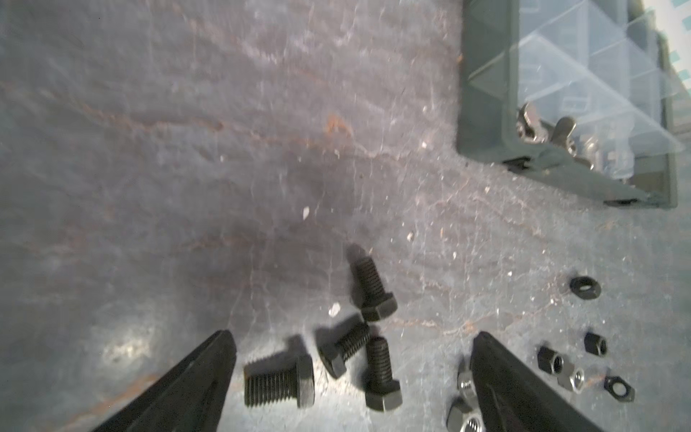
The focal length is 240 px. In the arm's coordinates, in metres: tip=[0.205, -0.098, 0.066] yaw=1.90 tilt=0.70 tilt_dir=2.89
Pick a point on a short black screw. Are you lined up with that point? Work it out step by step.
Short black screw: at (380, 306)
Where the gripper would land if lowered vertically: (308, 309)
Gap right in the picture ≈ 0.037 m
Gap up in the picture ≈ 0.002 m
Picture right, in the arm's axes = (cos(yaw), sin(yaw)) = (cos(1.90), sin(1.90)) = (-0.323, 0.946)
Picture up, in the arm's axes = (-sin(yaw), cos(yaw)) = (-0.946, -0.323)
Move = gap right × picture right + gap up × picture up = 0.037 × (-0.323, 0.946) + 0.002 × (-0.946, -0.323) = (-0.014, 0.034) m
Target = tip + move = (0.205, -0.098) + (-0.014, 0.034) = (0.191, -0.064) m
Length of the move = √((-0.014)² + 0.034²) = 0.037 m
Lined up (within 0.02 m)? 0.037 ≥ 0.02, so no
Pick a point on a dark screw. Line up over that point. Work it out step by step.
Dark screw: at (291, 383)
Where the gripper would land if lowered vertically: (308, 309)
Gap right in the picture ≈ -0.012 m
Gap up in the picture ≈ -0.031 m
Picture right, in the arm's axes = (cos(yaw), sin(yaw)) = (cos(1.90), sin(1.90)) = (-0.323, 0.946)
Picture up, in the arm's axes = (-sin(yaw), cos(yaw)) = (-0.946, -0.323)
Move = gap right × picture right + gap up × picture up = -0.012 × (-0.323, 0.946) + (-0.031) × (-0.946, -0.323) = (0.033, -0.001) m
Target = tip + move = (0.205, -0.098) + (0.033, -0.001) = (0.238, -0.099) m
Length of the move = √(0.033² + (-0.001)²) = 0.033 m
Already lined up (within 0.02 m)? 0.033 ≥ 0.02, so no
